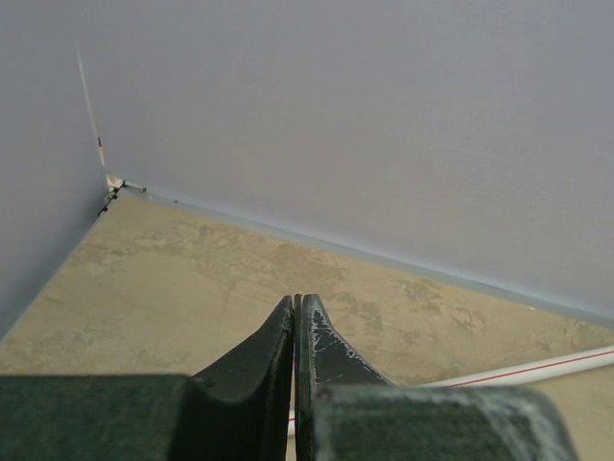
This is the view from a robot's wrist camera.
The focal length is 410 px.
Next: pixel column 316, row 256 or pixel column 436, row 108, which is closer to the camera? Format: JSON
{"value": "pixel column 436, row 108"}
Are the camera and pixel column 552, row 138 separated by more than 1 meter? Format: JSON
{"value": false}
Camera distance of the worktop at column 171, row 279? (in m) Format: JSON
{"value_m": 0.575}
Find the distance between pixel column 484, row 150 and the camera. (in m) Format: JSON
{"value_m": 0.500}
Checking: how far is pixel column 171, row 134 from my camera right now? (in m) Format: JSON
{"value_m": 0.592}
Give an estimate of the distance between the worktop at column 171, row 279 and pixel column 253, row 159. (in m) Format: JSON
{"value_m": 0.201}
From the camera, how far is pixel column 253, row 152? (in m) Format: JSON
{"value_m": 0.581}
